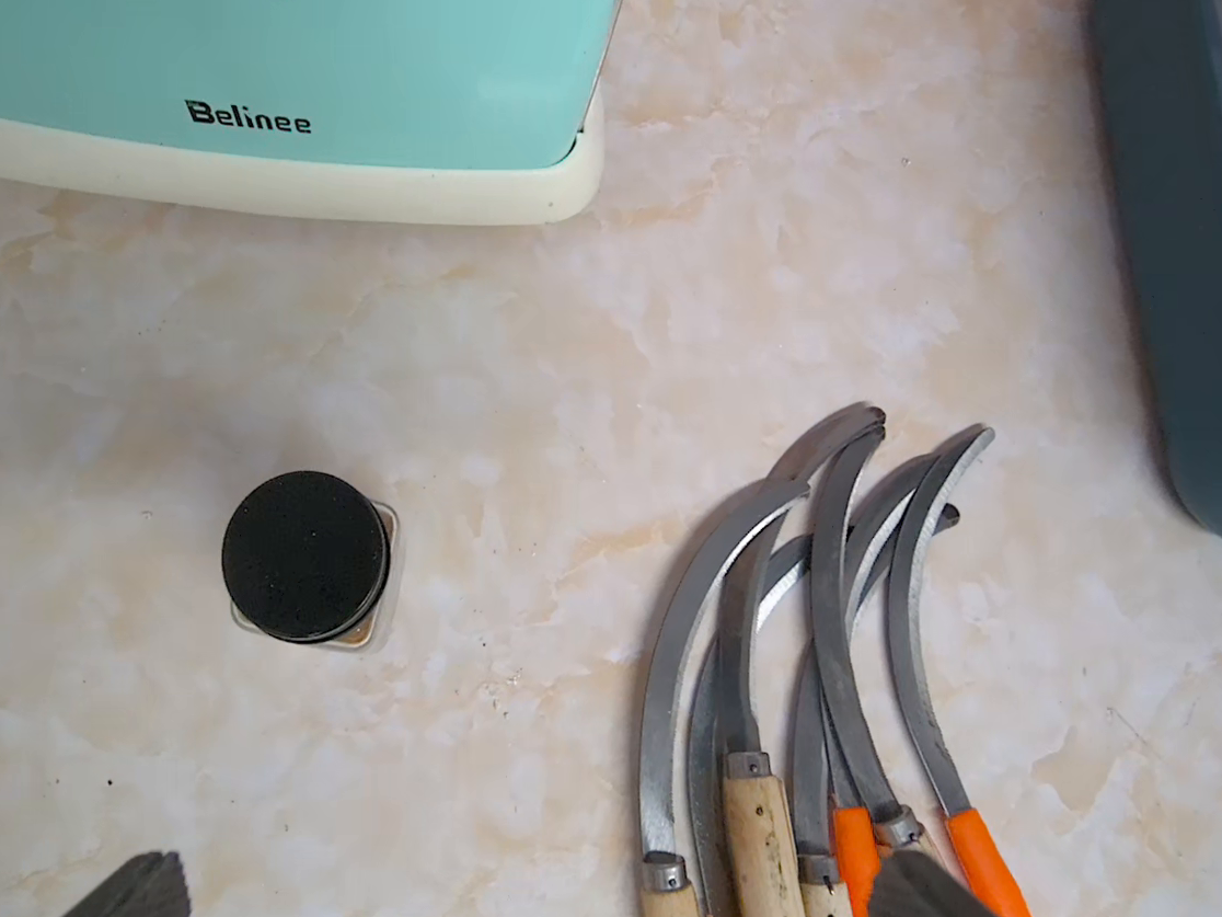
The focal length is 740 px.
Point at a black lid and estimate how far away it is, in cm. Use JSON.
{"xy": [303, 553], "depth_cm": 19.2}
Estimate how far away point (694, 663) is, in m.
0.305
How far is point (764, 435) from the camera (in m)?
0.335
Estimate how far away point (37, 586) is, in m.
0.275
